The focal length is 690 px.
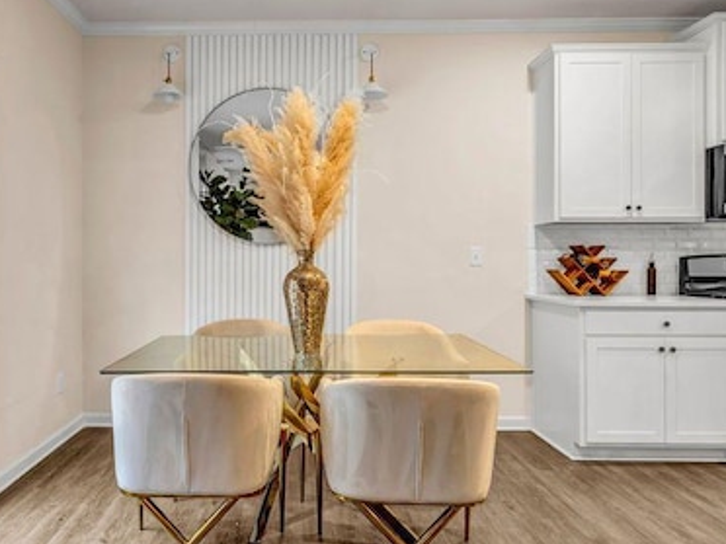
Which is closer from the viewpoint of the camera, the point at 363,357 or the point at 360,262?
the point at 363,357

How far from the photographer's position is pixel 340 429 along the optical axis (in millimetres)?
2064

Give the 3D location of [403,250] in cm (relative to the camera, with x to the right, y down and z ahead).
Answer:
(25, -14, 458)

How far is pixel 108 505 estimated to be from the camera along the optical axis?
2950mm

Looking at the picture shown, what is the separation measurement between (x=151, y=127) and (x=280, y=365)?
275 cm

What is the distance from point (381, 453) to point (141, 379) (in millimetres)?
729

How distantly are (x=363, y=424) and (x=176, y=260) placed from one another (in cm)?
274

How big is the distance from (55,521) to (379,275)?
252cm

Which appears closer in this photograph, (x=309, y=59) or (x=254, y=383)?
(x=254, y=383)

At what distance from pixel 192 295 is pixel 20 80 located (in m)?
1.70

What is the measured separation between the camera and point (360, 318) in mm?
4544

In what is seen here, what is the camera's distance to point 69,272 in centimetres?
410

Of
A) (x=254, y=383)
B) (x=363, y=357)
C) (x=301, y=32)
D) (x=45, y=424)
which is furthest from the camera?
(x=301, y=32)

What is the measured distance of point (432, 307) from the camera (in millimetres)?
4594

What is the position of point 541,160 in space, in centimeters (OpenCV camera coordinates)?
(111, -70, 456)

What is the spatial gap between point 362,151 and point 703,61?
2044mm

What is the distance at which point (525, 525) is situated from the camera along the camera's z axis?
299cm

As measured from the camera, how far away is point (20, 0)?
333 cm

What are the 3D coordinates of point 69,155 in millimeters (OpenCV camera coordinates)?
(-1826, -730, 4087)

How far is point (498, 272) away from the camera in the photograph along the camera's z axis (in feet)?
15.2

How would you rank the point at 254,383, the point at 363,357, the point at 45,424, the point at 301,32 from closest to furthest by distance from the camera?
1. the point at 254,383
2. the point at 363,357
3. the point at 45,424
4. the point at 301,32

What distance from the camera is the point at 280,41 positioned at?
4.48 m

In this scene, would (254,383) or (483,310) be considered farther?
(483,310)
